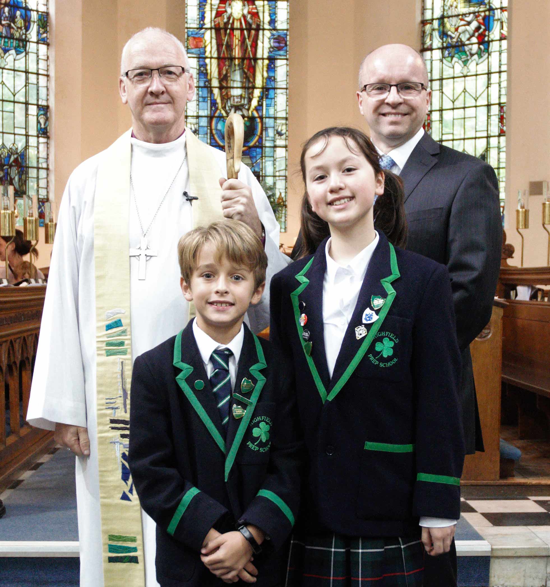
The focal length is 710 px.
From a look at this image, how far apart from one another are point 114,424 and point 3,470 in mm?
2219

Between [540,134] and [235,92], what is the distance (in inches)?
225

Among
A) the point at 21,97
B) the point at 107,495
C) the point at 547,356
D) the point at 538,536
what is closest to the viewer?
the point at 107,495

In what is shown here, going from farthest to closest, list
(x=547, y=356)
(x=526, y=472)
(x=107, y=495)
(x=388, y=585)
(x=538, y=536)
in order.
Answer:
(x=547, y=356)
(x=526, y=472)
(x=538, y=536)
(x=107, y=495)
(x=388, y=585)

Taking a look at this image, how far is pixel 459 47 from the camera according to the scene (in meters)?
12.3

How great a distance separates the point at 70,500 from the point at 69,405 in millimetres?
1758

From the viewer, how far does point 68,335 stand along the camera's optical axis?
2377 mm

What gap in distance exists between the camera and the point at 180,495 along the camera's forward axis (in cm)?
171

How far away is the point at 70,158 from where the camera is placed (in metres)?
12.3

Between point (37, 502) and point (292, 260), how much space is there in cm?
228

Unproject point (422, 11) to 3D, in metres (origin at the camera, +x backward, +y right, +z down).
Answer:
(-12.45, 2.56, -4.91)

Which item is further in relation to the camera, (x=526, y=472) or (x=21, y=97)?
(x=21, y=97)

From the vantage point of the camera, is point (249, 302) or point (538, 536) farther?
point (538, 536)

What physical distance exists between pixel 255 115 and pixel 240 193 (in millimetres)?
11902

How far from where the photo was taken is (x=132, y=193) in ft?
8.24

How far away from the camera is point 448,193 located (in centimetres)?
216

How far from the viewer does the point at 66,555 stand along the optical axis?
3.11m

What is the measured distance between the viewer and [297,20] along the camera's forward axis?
43.2ft

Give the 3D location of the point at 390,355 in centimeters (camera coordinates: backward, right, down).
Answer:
(-175, 28, 15)

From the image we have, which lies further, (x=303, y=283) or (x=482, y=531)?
(x=482, y=531)

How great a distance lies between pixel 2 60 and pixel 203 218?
1120cm

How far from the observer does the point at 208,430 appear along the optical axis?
1.78 meters

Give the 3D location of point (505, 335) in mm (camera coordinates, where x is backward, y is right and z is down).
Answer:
(-6719, 2166, 392)
